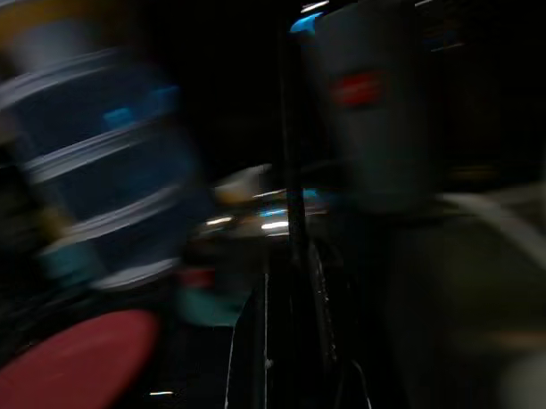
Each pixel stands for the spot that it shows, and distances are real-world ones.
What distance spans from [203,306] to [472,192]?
1.118ft

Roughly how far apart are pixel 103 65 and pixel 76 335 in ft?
1.168

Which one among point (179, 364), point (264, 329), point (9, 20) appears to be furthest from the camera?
point (9, 20)

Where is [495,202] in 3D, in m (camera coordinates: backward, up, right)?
(-0.412, 0.002, 0.256)

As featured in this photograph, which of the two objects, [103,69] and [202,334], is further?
[103,69]

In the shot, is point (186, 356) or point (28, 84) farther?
point (28, 84)

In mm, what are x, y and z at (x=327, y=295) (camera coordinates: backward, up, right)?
(-77, -19, 12)

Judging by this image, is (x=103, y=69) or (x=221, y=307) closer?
(x=221, y=307)

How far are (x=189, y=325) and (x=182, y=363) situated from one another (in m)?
0.052

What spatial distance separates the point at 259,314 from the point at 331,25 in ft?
1.206

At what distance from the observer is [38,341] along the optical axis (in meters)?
0.440

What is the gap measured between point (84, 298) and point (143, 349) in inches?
9.26

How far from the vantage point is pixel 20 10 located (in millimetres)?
450

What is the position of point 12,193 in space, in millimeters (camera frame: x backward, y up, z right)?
(-792, 24, -579)

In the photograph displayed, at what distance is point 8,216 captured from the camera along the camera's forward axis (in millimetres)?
773

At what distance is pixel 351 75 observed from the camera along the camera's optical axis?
37.6 cm

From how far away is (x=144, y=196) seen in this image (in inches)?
21.22

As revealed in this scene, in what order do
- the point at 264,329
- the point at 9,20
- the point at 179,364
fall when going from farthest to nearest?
the point at 9,20 → the point at 179,364 → the point at 264,329

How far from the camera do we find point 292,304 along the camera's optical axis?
77 millimetres

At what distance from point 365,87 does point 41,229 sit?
0.779 metres

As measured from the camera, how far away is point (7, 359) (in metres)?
0.427

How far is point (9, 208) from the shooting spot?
782 millimetres

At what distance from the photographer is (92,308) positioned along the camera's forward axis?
0.484 meters
